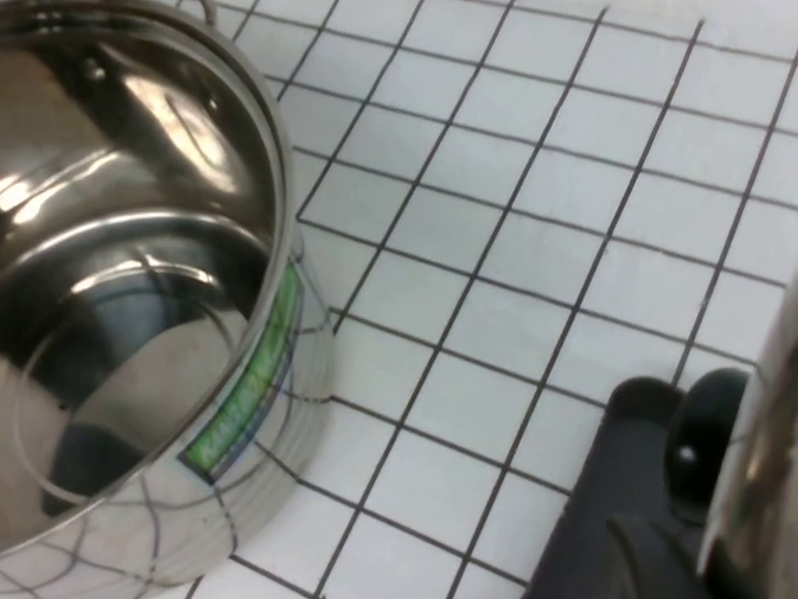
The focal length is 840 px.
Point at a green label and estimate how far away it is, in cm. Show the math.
Position in the image: (230, 431)
Opposite edges: (201, 474), (300, 298)
Size in pixels = √((300 − 201)² + (474 − 298)²) = 202 px
True size ≈ 6.7 cm
Distance = focal length × true size ÷ size in pixels = 840 × 6.7 ÷ 202 = 27.9 cm
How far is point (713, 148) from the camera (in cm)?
41.6
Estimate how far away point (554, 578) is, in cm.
33.7
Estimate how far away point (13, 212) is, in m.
0.399
